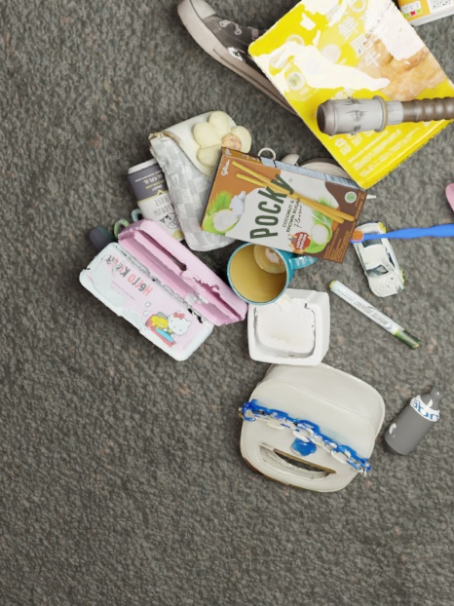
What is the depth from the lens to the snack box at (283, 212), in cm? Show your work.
Edges: (211, 188), (356, 226)
Physical size parallel to the image plane: about 18.6 cm
Size in the image = sqrt((356 - 211)^2 + (226 - 188)^2) = 150 px
Focal length: about 890 px
Depth = focal length * physical size / size in the image = 890 * 18.6 / 150 = 110.4 cm
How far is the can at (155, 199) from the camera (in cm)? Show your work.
Edges: (147, 160), (177, 240)
Physical size parallel to the image plane: about 11.7 cm
Size in the image = sqrt((177 - 147)^2 + (240 - 160)^2) = 85 px
Depth = focal length * physical size / size in the image = 890 * 11.7 / 85 = 122.5 cm
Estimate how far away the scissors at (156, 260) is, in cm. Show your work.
Edges: (122, 229), (206, 303)
Physical size parallel to the image plane: about 16.1 cm
Size in the image = sqrt((206 - 122)^2 + (303 - 229)^2) = 112 px
Depth = focal length * physical size / size in the image = 890 * 16.1 / 112 = 127.9 cm
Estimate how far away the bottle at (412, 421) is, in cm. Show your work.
Edges: (438, 391), (390, 450)
Physical size parallel to the image plane: about 10.5 cm
Size in the image = sqrt((438 - 390)^2 + (450 - 391)^2) = 76 px
Depth = focal length * physical size / size in the image = 890 * 10.5 / 76 = 123.0 cm
